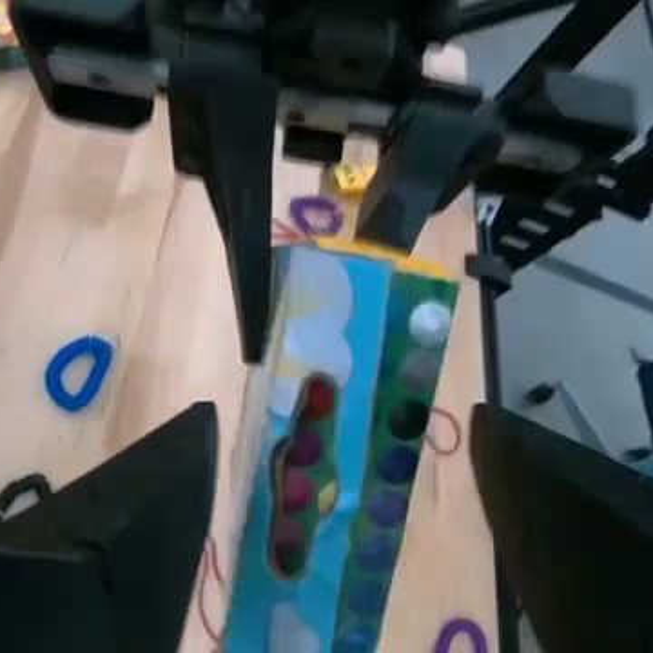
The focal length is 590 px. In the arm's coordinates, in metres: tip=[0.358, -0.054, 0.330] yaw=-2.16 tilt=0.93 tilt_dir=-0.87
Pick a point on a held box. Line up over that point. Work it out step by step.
Held box: pixel (334, 452)
Where the gripper would land: (349, 434)
Offset right in the image ~ -0.006 m
Offset up in the image ~ -0.005 m
Image right, in the arm's axes = (cos(yaw), sin(yaw)) = (cos(-2.16), sin(-2.16)) = (-0.556, -0.831)
Image up, in the arm's axes = (-sin(yaw), cos(yaw)) = (0.831, -0.556)
Move = offset right * image right + offset up * image up = -0.006 * (-0.556, -0.831) + (-0.005) * (0.831, -0.556) = (-0.001, 0.008) m
Goal = tip + move = (0.358, -0.054) + (-0.001, 0.008) = (0.357, -0.046) m
Distance to move = sqrt((-0.001)**2 + 0.008**2) = 0.008 m
Lined up already (within 0.02 m)? 0.008 < 0.02, so yes
